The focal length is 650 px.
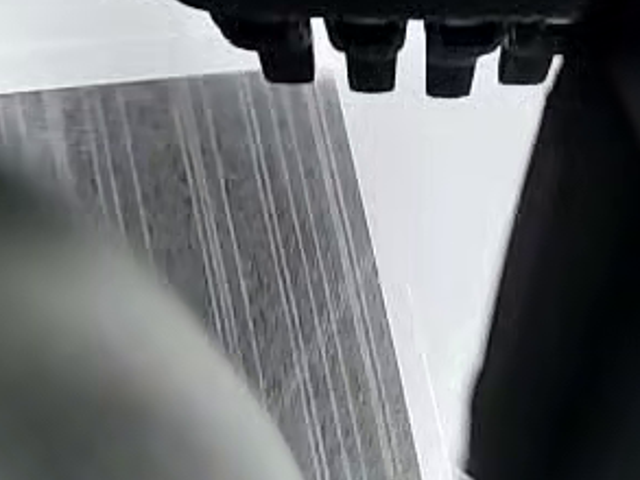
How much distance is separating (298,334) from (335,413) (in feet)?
0.291

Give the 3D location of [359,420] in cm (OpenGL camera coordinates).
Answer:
(4.2, -18.5, -68.7)

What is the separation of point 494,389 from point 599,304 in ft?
0.049

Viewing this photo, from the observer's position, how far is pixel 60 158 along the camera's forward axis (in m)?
0.679

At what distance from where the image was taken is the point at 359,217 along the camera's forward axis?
2.362 feet

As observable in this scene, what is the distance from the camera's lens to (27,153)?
0.675m

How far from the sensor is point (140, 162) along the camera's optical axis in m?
0.690

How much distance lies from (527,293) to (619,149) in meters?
0.014

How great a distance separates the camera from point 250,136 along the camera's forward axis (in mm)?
713

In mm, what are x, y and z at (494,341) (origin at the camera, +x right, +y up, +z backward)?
(15, -9, -54)

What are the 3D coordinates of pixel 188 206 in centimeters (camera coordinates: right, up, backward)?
(-13.1, 3.6, -69.2)

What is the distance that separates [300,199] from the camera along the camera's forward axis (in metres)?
0.711

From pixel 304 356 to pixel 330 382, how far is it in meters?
0.038

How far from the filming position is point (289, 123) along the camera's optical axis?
2.371ft

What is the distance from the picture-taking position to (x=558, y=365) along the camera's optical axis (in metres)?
0.045

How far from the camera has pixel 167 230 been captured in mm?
685
